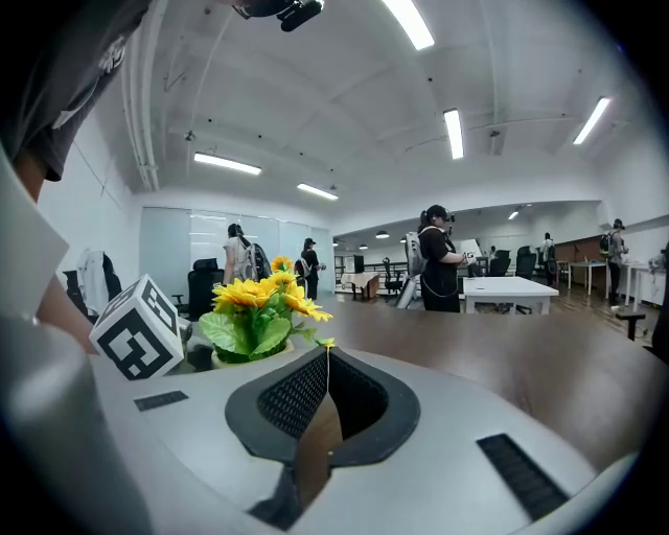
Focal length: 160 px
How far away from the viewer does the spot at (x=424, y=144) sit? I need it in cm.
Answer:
The spot at (x=424, y=144) sits about 297.0 cm away.
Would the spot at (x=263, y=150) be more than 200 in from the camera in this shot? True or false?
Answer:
false
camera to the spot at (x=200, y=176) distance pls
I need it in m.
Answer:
The spot at (x=200, y=176) sits about 2.774 m away.
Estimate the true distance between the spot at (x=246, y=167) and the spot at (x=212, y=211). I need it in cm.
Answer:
approx 145.9 cm
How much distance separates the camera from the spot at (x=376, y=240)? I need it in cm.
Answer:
654.8 cm.
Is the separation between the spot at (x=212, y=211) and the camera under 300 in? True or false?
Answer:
true
